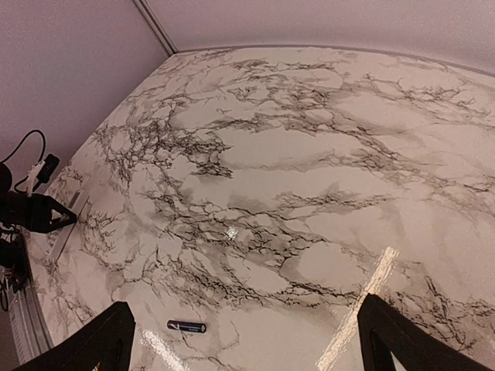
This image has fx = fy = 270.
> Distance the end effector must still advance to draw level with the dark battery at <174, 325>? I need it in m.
Approximately 0.095 metres.
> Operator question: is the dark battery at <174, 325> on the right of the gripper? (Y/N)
N.
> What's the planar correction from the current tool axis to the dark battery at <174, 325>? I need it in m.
Left 0.073 metres, then down 0.156 metres.
